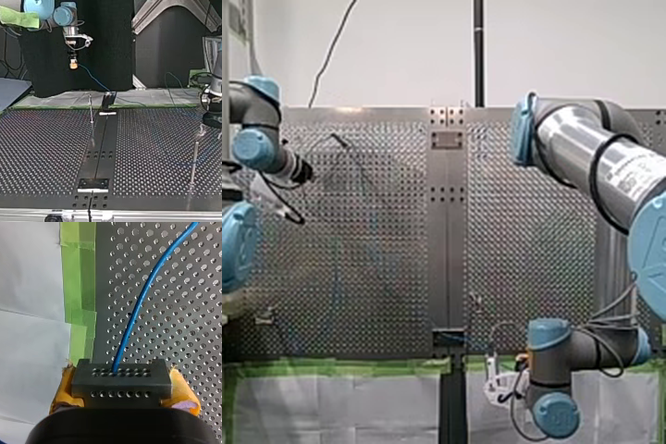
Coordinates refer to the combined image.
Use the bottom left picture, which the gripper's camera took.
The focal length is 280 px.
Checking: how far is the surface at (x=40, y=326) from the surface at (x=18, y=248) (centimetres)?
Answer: around 12.4 cm
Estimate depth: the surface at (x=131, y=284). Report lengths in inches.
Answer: around 16.3 in
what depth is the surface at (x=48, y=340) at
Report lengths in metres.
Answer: around 0.477 m
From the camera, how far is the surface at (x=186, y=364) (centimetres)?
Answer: around 45.4 cm
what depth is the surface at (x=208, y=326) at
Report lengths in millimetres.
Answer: around 423 mm
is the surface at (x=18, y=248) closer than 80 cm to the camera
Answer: yes
